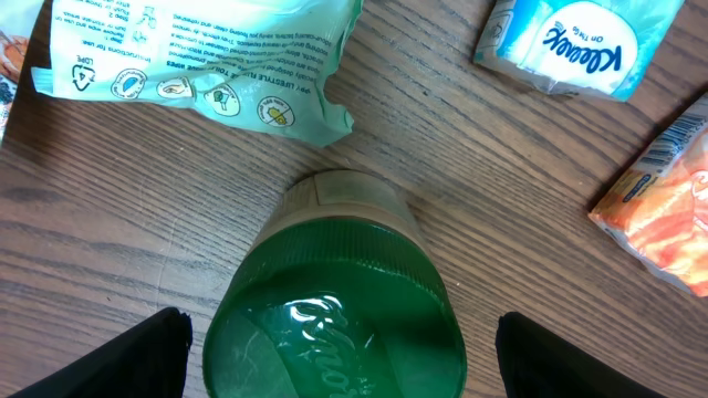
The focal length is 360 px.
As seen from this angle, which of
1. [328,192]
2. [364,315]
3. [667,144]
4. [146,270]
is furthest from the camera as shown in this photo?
[146,270]

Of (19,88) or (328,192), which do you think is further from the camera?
(19,88)

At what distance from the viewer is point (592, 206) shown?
0.540 feet

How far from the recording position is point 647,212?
0.140m

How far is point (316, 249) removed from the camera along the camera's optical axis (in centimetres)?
8.4

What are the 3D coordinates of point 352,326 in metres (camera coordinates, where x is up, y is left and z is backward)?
(-0.030, 0.000, -0.083)

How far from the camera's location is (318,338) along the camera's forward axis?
8.5 cm

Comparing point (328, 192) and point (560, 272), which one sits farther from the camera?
point (560, 272)

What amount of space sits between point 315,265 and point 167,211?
0.116m

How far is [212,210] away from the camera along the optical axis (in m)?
0.165

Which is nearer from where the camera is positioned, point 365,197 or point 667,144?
point 365,197

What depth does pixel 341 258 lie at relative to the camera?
0.264ft

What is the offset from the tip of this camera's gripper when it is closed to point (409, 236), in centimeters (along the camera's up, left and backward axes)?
(2.3, -1.8, -1.1)

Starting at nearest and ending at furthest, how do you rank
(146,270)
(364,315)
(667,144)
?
(364,315) < (667,144) < (146,270)

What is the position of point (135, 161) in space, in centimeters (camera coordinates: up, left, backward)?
(1.6, 9.6, -15.8)

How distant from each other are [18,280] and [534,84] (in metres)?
0.251

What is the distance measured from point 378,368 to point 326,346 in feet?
0.047

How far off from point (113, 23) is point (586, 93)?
16.8 centimetres

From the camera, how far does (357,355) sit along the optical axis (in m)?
0.086

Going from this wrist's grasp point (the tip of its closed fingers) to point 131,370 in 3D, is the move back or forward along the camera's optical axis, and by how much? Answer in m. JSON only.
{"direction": "back", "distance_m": 0.024}

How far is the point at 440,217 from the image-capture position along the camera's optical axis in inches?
6.55

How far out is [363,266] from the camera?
0.262 feet

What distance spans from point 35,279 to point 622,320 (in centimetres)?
29.7

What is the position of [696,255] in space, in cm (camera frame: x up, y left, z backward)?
(-2.4, -14.1, -14.5)

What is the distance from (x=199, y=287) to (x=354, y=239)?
12.2 centimetres

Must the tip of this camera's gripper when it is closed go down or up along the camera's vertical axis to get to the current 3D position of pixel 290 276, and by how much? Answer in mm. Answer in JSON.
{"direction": "up", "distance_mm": 17}

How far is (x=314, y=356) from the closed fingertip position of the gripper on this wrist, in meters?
0.013
